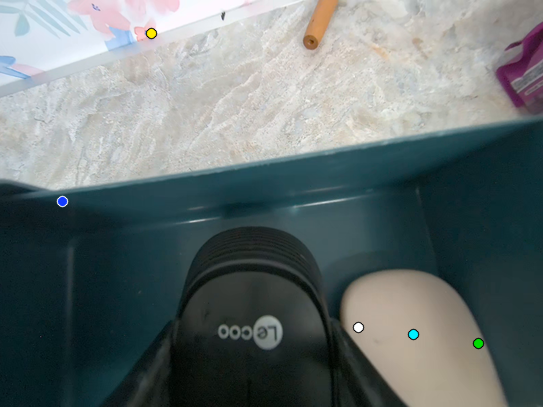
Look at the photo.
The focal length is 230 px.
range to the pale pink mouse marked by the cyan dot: 10.2 cm
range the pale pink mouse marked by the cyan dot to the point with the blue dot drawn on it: 14.8 cm
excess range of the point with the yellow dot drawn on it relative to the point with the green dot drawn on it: 24.7 cm
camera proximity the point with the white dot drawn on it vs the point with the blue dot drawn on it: The point with the blue dot drawn on it
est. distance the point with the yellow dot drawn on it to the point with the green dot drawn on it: 48.2 cm
